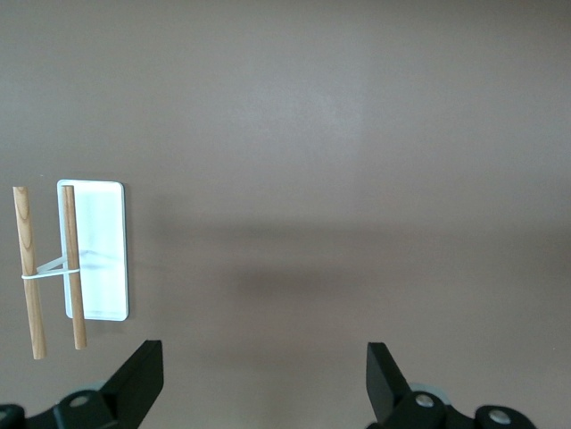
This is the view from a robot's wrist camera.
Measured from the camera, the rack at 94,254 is 58cm away.
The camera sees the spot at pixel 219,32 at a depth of 52cm.
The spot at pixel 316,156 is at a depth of 55cm.
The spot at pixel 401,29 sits 51cm from the camera.
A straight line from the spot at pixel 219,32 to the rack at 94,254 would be 41cm long.
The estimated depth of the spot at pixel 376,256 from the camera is 57cm.
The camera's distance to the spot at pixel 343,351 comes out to 60cm.
